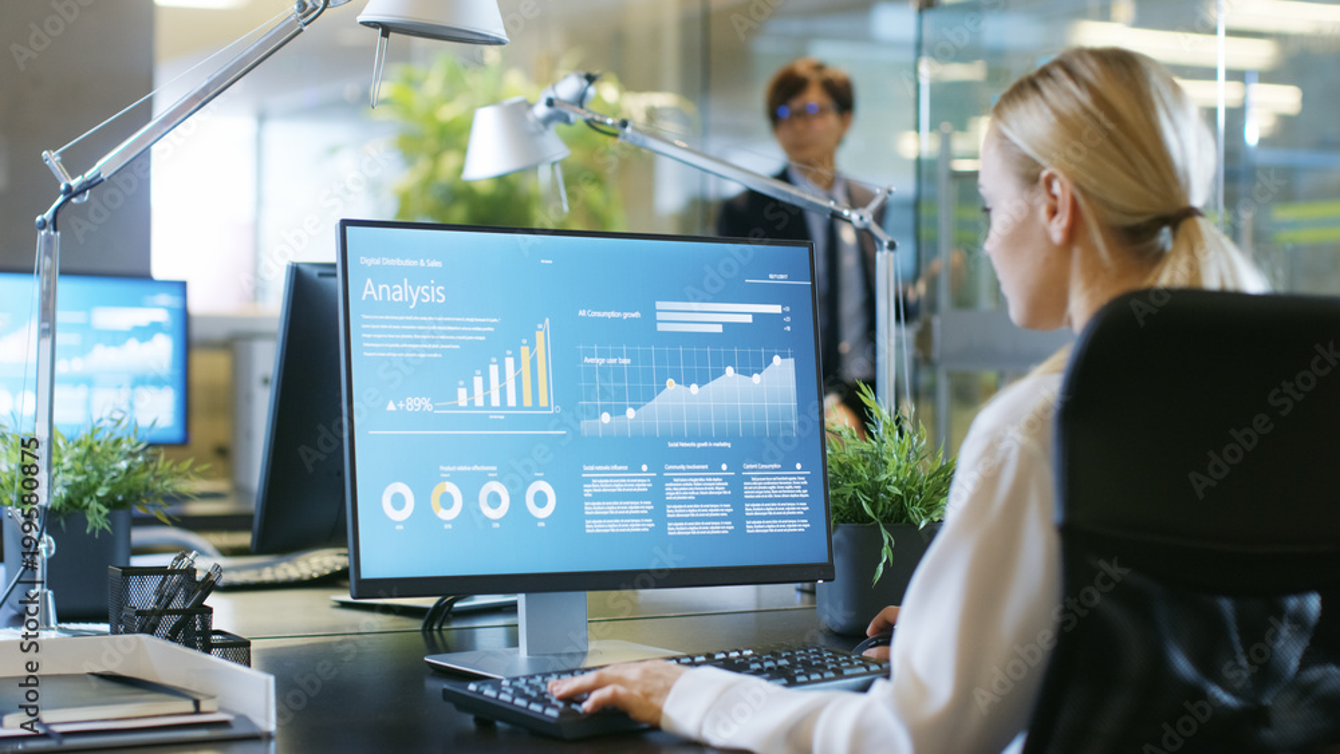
Input: How wide is the computer monitor at pixel (575, 421) from the gripper's point of view?
A: 0.22 meters B: 0.46 meters
Output: B: 0.46 meters
Input: Of the second monitor in background at pixel (303, 421) and the black keyboard at pixel (579, 723), which is a longer way from the camera?
A: the black keyboard B: the second monitor in background
Output: B: the second monitor in background
Input: How long would the black keyboard at pixel (579, 723) be if I held it up to a ruler?
A: 0.27 meters B: 0.38 meters
Output: B: 0.38 meters
Input: What is the true 3D distance from the computer monitor at pixel (575, 421) to the second monitor in background at pixel (303, 421)?
A: 0.10 meters B: 0.27 meters C: 0.46 meters D: 0.16 meters
Output: C: 0.46 meters
